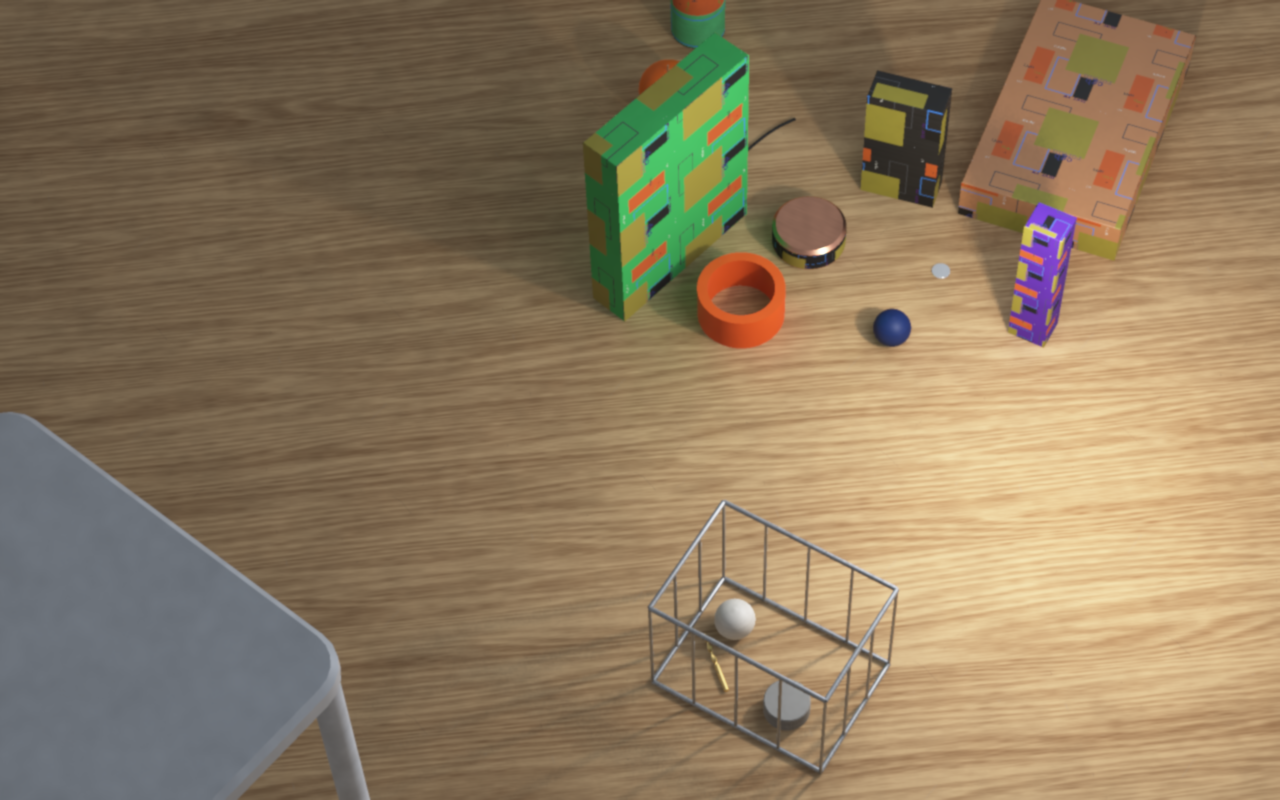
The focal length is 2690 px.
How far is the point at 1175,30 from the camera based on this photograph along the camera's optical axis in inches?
125.23

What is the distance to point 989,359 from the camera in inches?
118.03

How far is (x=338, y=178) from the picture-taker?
3.164 meters

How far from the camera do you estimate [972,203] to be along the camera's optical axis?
308.5 cm

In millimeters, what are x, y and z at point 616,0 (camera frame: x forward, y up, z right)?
(3309, 492, -29)

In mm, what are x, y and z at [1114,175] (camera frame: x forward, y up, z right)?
(3062, 256, 541)

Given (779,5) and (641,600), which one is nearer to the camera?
(641,600)

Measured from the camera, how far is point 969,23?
3.274 metres

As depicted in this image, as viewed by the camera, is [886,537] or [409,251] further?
[409,251]

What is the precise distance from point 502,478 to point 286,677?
0.683 metres

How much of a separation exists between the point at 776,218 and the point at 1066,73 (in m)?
0.394

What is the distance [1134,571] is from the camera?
2.843 metres

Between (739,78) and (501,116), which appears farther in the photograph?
(501,116)

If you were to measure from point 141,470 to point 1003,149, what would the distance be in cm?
104.1

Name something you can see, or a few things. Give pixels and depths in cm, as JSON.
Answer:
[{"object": "cylinder", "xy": [790, 706], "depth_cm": 273.9}, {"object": "ball", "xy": [892, 327], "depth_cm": 297.8}]

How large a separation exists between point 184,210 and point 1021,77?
0.992 meters

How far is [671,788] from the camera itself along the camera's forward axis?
2716 mm

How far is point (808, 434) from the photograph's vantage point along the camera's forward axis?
2948 millimetres
